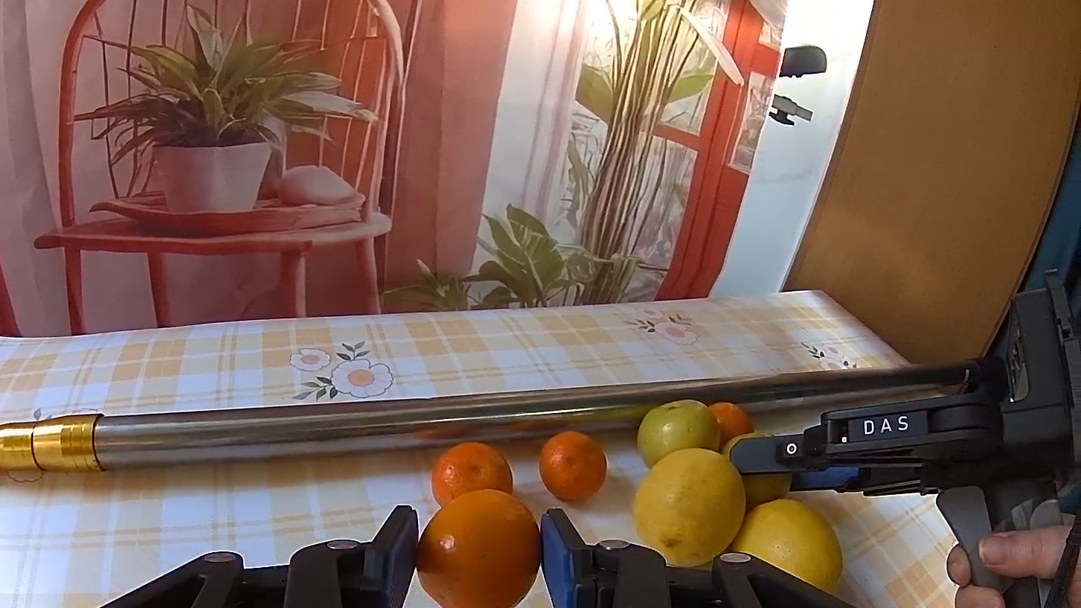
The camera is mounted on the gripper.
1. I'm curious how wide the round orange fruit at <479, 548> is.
35 mm
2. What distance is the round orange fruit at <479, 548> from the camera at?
136 mm
